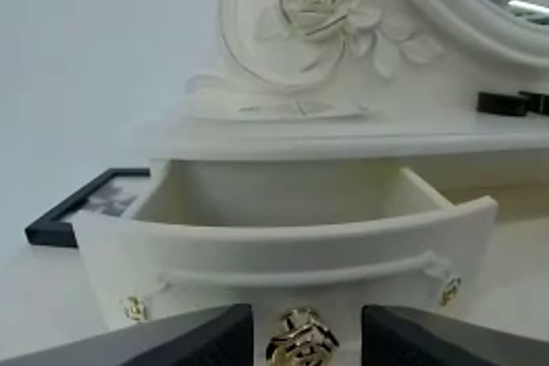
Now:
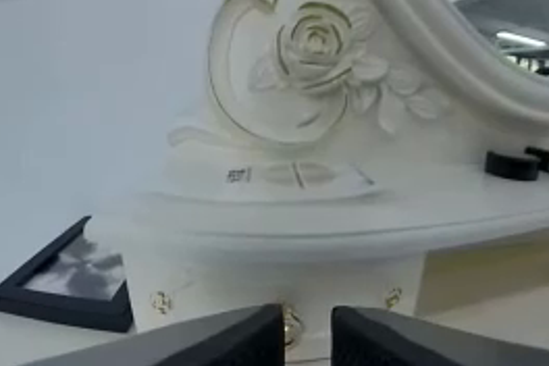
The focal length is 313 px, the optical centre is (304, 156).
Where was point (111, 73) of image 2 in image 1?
[131, 35]
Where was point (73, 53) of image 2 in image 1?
[95, 19]
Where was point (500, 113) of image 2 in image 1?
[491, 57]
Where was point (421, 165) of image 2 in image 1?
[416, 106]
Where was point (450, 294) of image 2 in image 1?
hidden
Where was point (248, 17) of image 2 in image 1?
out of view
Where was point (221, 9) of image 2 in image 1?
out of view
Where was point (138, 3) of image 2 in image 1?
out of view
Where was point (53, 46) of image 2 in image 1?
[76, 14]
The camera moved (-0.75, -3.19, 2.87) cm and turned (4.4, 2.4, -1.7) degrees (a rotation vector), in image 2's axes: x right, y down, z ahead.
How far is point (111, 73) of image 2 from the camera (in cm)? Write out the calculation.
Same point in image 1: (131, 35)
Lens distortion: too large to triangulate
Depth: about 26.8 cm
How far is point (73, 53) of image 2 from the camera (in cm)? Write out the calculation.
Same point in image 1: (95, 19)
Lens distortion: too large to triangulate
Depth: about 25.9 cm
